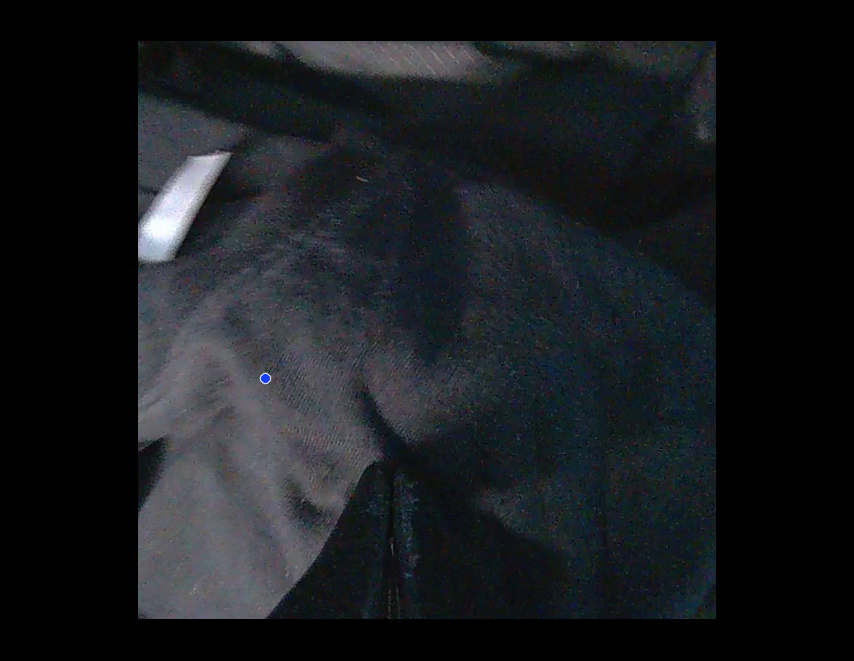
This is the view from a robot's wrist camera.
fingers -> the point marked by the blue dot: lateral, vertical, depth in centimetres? Left by 3.1 cm, then up by 0.9 cm, then forward by 2.5 cm.
